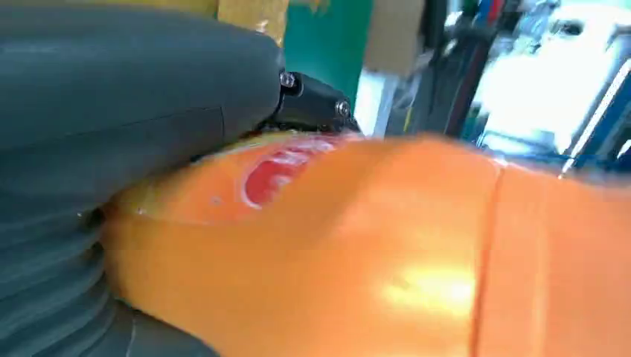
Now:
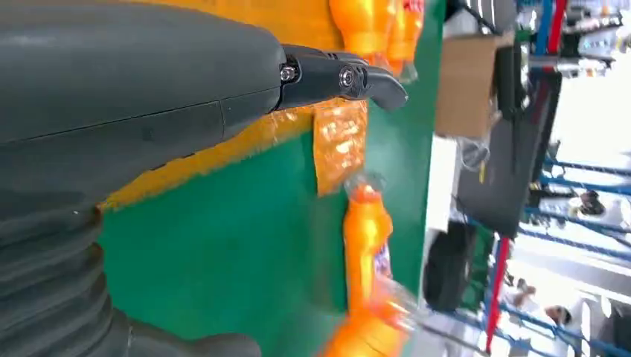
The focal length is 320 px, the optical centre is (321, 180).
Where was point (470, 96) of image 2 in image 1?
[399, 31]
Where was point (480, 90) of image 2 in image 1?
[408, 24]
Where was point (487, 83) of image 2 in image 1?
[416, 15]
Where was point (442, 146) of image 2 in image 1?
[370, 83]
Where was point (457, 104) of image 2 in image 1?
[386, 39]
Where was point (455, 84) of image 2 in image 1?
[386, 17]
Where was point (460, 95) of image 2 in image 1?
[389, 30]
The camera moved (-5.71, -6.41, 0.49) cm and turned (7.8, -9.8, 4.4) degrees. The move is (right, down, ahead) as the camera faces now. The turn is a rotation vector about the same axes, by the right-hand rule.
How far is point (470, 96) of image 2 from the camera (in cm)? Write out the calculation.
In image 1: (399, 31)
Lens distortion: small
Without the rotation = (399, 31) rotated by (-7.8, 9.8, -4.4) degrees = (444, 67)
Disparity in y = 67 - 96 = -29 px
Pixels from centre = 67 - 180 = -113 px
Depth = (focal length * move down - pixels from centre * move ahead) / disparity = (320 * (-6.41) - (-113) * 0.49) / (-29) = (-2051.2 - (-55.37)) / (-29) = -1995.83 / (-29) = 68.8 cm
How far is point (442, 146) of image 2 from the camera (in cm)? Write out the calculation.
In image 1: (370, 83)
Lens distortion: small
Without the rotation = (370, 83) rotated by (-7.8, 9.8, -4.4) degrees = (419, 121)
Disparity in y = 121 - 146 = -25 px
Pixels from centre = 121 - 180 = -59 px
Depth = (focal length * move down - pixels from centre * move ahead) / disparity = (320 * (-6.41) - (-59) * 0.49) / (-25) = (-2051.2 - (-28.91)) / (-25) = -2022.29 / (-25) = 80.9 cm
